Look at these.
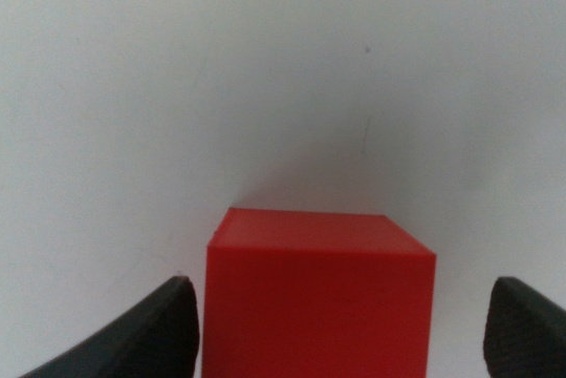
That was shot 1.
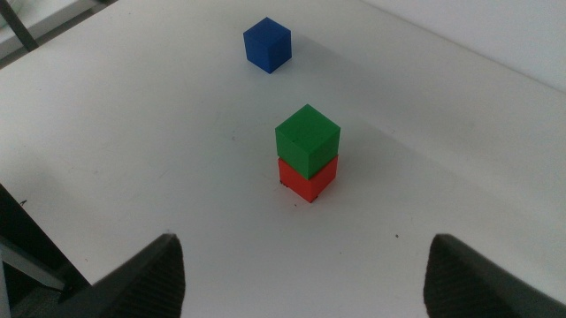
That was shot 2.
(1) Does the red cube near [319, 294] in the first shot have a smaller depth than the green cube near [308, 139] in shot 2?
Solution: yes
